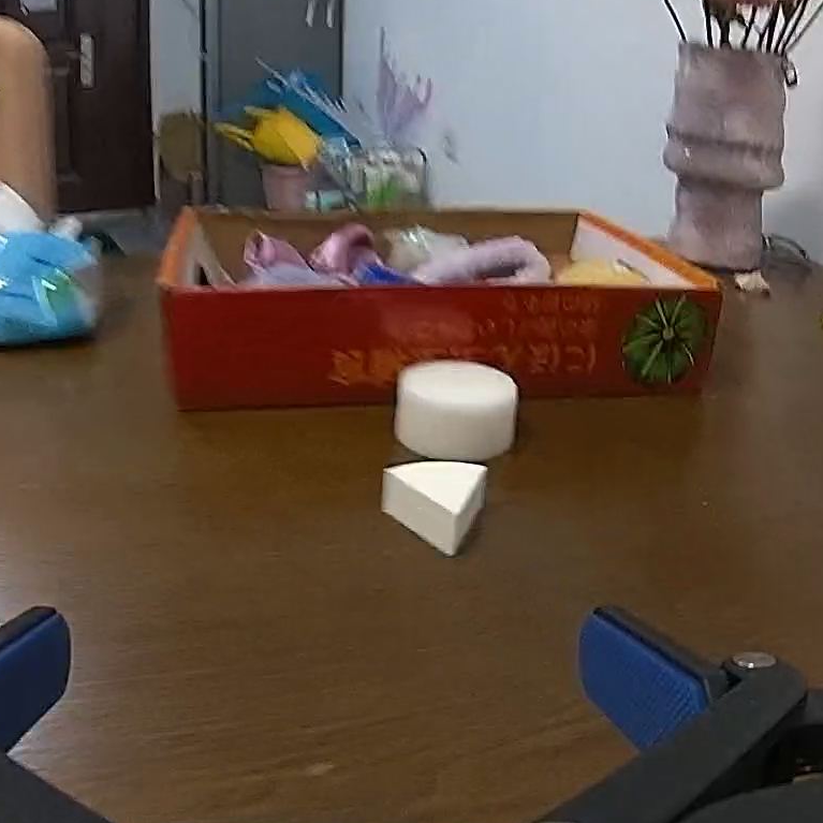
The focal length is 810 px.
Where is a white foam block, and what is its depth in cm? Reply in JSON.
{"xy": [436, 502], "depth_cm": 32.2}
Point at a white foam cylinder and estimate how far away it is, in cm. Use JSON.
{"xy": [453, 405], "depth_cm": 38.2}
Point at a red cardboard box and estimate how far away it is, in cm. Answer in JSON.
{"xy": [245, 347], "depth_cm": 42.4}
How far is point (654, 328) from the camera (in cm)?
44.5
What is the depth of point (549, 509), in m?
0.35
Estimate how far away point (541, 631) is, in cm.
27.5
